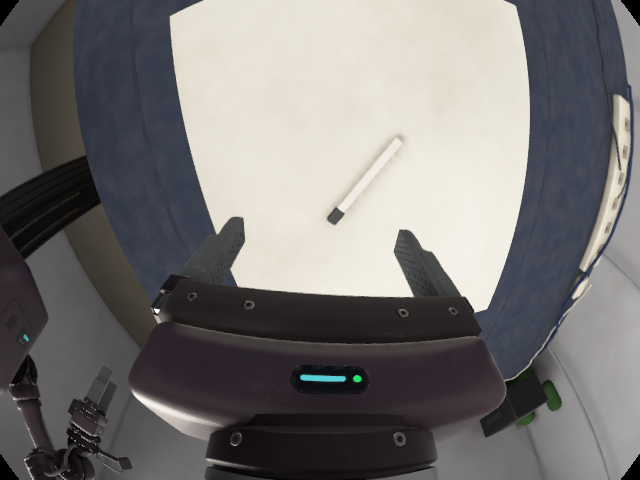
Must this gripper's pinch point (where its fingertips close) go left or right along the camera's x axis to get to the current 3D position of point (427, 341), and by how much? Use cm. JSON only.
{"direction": "right", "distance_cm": 3.2}

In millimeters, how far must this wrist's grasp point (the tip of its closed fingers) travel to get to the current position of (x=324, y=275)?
214

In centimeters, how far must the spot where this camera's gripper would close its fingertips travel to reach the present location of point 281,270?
21.6

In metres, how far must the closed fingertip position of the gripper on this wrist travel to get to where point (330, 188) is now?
0.149

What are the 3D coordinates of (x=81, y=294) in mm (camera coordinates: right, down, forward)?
(-2198, 502, 1278)

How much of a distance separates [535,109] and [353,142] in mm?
329

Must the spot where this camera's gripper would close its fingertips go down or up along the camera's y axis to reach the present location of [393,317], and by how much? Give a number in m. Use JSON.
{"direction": "down", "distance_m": 0.029}

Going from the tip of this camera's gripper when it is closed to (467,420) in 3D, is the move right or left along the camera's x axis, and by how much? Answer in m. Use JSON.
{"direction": "right", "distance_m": 0.041}

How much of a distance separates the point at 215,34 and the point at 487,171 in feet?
1.390

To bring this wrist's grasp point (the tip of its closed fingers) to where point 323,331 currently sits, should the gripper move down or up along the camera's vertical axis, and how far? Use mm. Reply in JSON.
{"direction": "down", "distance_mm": 30}

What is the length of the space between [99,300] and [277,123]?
2.563 meters

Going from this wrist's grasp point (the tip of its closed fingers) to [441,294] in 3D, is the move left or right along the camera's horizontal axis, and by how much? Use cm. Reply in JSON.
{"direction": "right", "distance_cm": 5.8}

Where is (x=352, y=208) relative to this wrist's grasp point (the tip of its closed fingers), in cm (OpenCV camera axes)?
(4.3, -3.9, 14.8)

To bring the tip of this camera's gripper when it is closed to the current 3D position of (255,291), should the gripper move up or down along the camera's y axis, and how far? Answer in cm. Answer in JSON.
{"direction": "down", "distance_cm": 2.1}

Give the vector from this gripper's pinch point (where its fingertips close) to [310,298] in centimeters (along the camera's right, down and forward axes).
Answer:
(-0.4, 2.3, -8.9)

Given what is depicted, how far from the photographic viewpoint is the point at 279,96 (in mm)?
238

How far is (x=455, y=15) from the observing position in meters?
0.164

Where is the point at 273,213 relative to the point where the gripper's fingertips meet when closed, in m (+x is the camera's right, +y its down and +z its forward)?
(-0.065, -0.033, 0.151)

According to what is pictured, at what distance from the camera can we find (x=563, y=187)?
278 millimetres

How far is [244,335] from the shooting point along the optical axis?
0.061 metres
